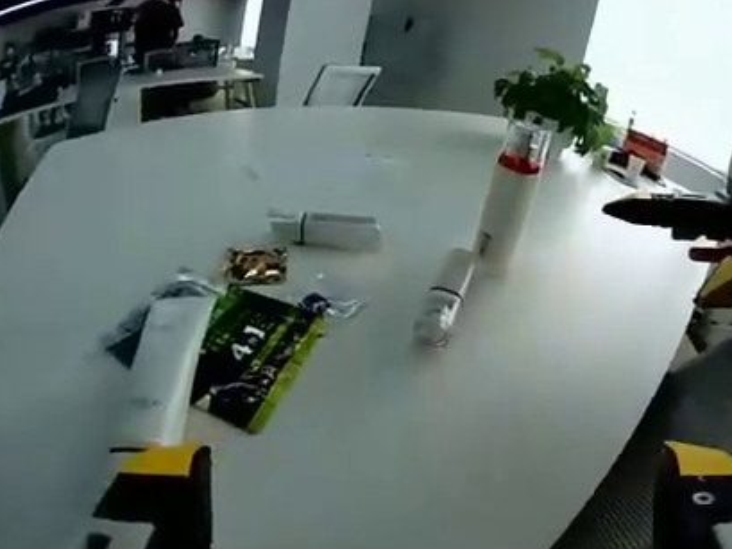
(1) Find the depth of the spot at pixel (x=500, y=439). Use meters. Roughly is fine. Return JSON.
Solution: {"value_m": 0.23}
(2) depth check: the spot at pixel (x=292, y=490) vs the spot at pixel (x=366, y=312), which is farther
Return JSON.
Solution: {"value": "spot at pixel (x=366, y=312)"}
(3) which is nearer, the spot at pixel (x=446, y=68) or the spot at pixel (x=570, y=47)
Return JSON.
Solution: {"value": "spot at pixel (x=570, y=47)"}
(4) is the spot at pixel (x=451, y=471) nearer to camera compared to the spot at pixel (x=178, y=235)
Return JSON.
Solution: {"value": true}
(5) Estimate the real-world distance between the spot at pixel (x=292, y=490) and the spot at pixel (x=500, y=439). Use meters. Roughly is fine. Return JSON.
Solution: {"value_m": 0.14}
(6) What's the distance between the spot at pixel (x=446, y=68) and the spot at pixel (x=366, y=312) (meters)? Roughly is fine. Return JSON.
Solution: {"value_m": 3.20}
